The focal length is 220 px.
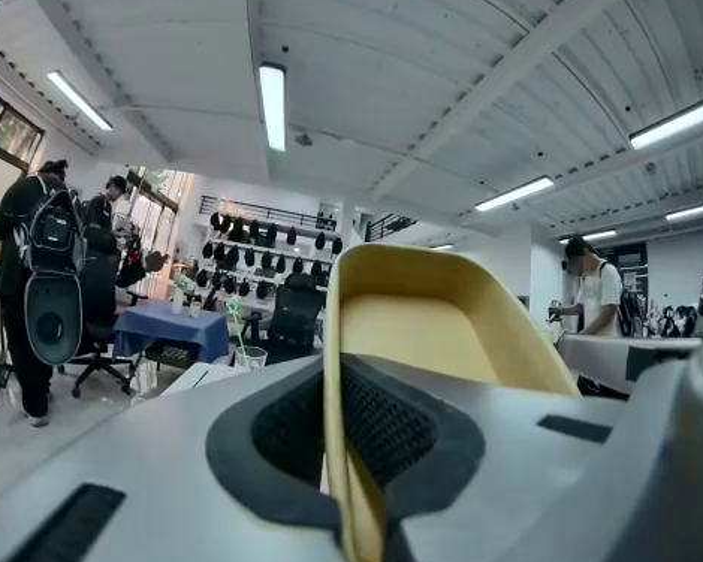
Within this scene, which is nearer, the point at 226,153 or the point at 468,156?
the point at 468,156

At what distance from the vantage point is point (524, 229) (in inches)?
164.20

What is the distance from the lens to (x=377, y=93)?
5.673 ft

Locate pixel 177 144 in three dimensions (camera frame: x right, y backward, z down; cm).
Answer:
(-292.8, -271.8, -221.5)

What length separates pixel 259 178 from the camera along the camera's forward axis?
11.862 feet

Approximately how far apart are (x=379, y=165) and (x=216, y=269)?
2.84 metres

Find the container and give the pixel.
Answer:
[434, 319]

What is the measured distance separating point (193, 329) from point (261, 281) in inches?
74.53

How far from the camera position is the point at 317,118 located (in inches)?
86.42

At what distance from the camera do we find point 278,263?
3.17m

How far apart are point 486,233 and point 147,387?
6.17 meters

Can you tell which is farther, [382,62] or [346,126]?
[346,126]

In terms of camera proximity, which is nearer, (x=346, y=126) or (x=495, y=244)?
(x=346, y=126)

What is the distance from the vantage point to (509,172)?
2.68m

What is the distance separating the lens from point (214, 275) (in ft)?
9.16

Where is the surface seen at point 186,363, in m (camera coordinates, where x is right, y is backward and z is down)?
(-1.187, -1.402, 0.649)

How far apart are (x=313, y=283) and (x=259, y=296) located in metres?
1.29

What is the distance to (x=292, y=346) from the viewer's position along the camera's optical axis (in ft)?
7.00
